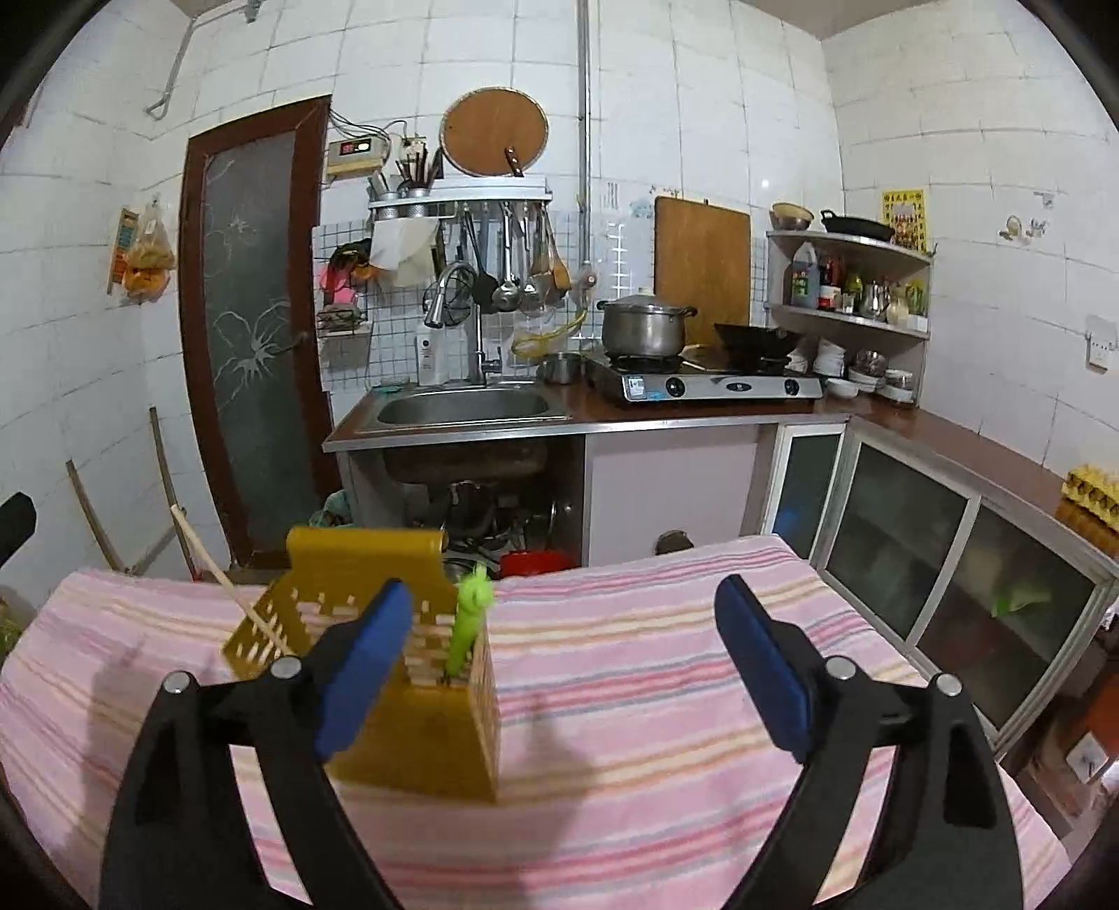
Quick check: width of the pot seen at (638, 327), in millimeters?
About 235 mm across.
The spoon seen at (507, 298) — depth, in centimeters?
Maybe 125.6 cm.
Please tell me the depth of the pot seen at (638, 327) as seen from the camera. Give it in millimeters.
Looks like 1123 mm.
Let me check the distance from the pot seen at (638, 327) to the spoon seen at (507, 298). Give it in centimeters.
Around 42.2 cm, point to point.
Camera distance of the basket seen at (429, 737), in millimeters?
The camera is 187 mm from the basket seen at (429, 737).
